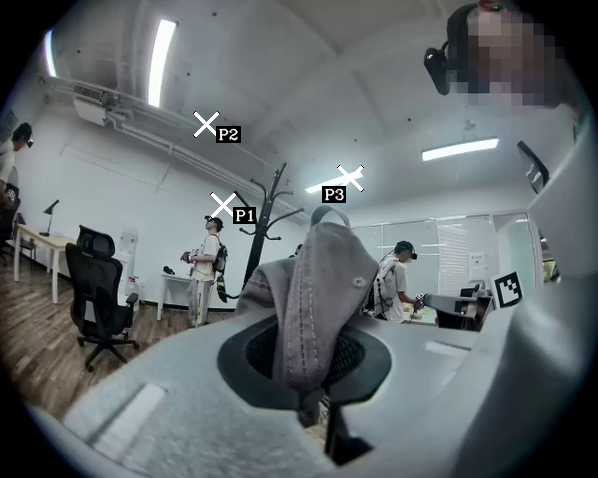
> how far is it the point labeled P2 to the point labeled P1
around 6.3ft
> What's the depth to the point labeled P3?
around 7.8ft
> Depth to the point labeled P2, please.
around 7.5ft
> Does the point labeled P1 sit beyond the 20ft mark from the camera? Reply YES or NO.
NO
